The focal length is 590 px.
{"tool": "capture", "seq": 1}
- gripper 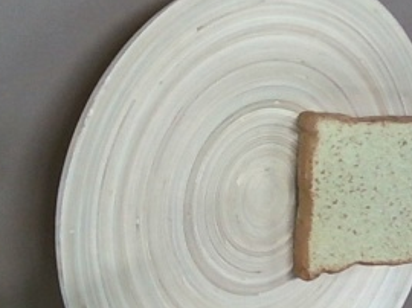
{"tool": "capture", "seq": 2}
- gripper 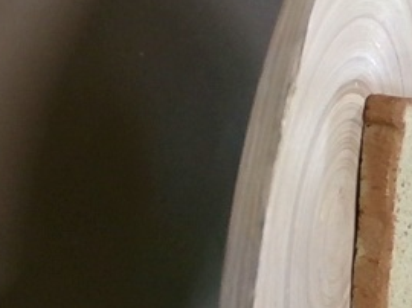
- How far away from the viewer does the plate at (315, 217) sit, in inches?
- ~8.8 inches
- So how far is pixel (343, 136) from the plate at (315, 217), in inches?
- ~1.5 inches
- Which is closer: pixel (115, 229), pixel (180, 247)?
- Pixel (115, 229)
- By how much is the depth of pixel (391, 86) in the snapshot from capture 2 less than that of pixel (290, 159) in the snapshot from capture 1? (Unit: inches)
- 5.3 inches
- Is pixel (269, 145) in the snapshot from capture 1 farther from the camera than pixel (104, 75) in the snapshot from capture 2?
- Yes
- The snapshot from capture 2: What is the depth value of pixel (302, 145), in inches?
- ~8.0 inches
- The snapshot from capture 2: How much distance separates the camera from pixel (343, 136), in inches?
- ~9.3 inches
